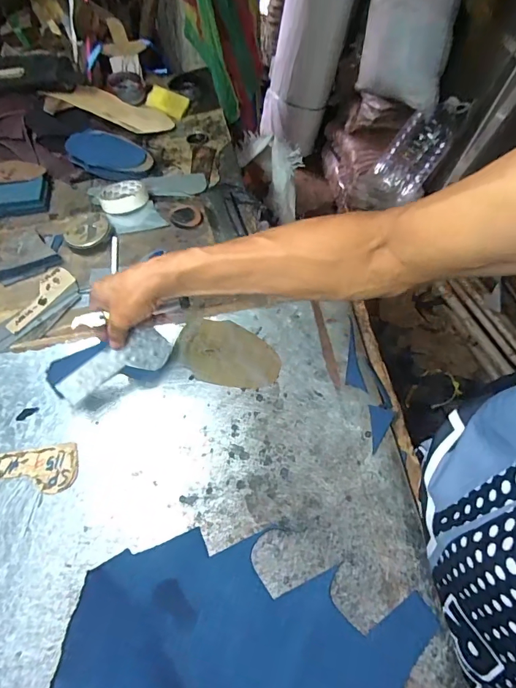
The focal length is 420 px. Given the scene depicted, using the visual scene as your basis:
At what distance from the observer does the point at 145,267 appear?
431 millimetres

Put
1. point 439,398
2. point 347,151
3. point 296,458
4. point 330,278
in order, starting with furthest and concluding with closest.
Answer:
point 347,151
point 439,398
point 296,458
point 330,278

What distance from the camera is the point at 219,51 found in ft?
2.825

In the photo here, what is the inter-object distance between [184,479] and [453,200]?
390mm

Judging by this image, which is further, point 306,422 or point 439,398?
point 439,398

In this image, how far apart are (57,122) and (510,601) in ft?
3.250

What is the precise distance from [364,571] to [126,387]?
0.352 metres

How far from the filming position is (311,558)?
43.9 centimetres

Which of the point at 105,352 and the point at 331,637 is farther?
the point at 105,352

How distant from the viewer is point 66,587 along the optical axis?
434 mm

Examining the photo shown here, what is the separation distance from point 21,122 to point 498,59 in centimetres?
151.5

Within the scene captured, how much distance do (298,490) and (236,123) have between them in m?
0.884

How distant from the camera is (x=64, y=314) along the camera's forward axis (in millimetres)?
639

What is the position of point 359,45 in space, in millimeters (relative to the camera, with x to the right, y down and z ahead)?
(408, -1199, 1680)

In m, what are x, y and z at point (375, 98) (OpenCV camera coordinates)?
(0.476, -0.995, 1.695)

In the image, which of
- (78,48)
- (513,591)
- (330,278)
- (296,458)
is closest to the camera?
(513,591)

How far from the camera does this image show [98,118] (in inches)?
33.32

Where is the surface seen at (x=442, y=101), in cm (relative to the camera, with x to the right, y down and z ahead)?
(67.7, -89.1, 153.7)

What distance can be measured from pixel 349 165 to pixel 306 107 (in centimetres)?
35.2

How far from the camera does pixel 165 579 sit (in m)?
0.433

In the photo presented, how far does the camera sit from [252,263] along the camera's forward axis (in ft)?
1.330

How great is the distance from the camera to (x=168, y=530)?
0.456 m

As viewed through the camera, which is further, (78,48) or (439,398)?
(439,398)
